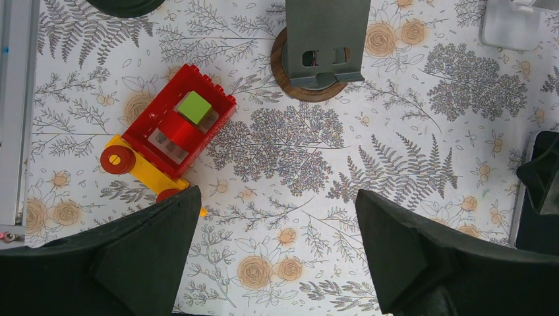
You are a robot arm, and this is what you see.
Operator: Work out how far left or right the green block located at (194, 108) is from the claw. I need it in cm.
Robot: 8.5 cm left.
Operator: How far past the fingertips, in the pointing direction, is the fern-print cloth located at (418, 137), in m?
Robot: 0.151 m.
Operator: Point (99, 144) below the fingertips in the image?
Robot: No.
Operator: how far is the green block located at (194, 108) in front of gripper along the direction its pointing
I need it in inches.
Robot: 5.6 in.
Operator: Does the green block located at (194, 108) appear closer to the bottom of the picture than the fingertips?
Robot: No.
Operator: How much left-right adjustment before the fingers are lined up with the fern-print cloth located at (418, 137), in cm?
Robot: 16.2 cm right.
